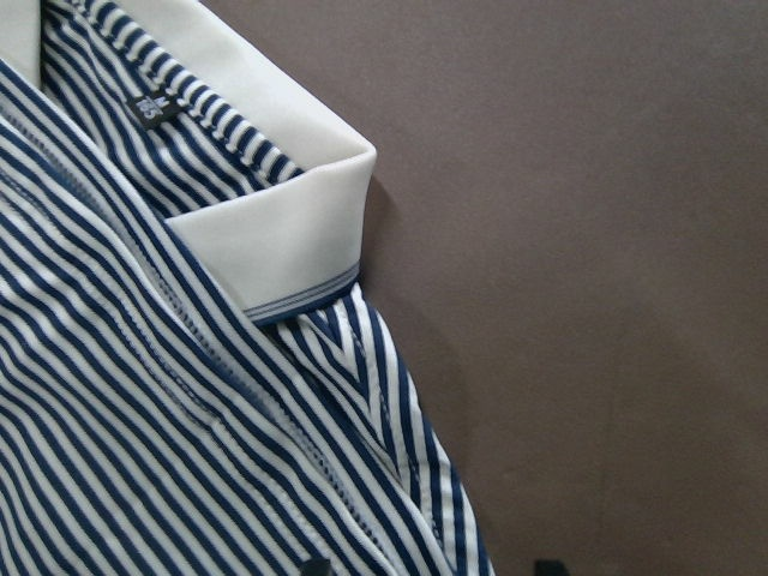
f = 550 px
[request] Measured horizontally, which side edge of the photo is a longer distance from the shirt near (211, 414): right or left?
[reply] Right.
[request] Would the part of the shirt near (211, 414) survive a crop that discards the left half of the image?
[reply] No.
